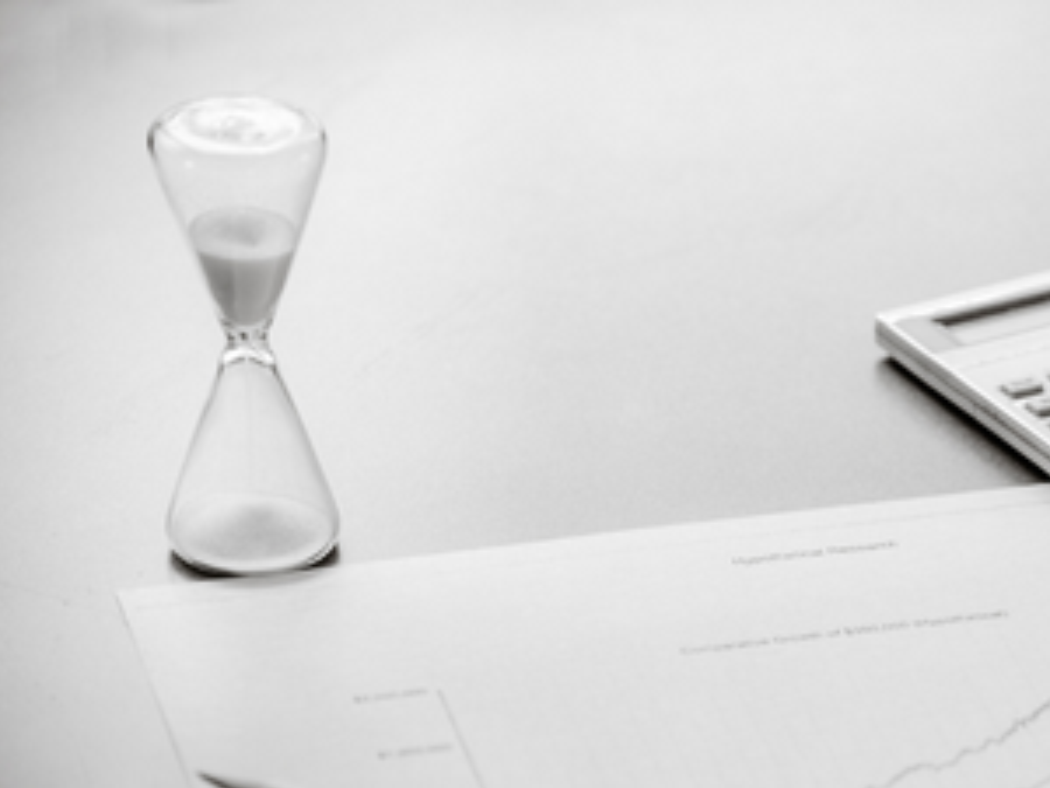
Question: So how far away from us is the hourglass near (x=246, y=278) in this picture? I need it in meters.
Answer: approximately 0.778 meters

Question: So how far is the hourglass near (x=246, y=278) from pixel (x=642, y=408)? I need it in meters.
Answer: approximately 0.145 meters

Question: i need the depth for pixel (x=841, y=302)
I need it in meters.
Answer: approximately 0.947 meters

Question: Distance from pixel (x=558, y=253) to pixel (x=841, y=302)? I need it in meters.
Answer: approximately 0.080 meters

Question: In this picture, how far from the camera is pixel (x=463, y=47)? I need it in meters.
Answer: approximately 1.067 meters

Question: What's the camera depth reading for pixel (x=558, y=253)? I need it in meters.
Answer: approximately 0.963 meters

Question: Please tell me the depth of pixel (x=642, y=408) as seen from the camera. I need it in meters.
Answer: approximately 0.895 meters

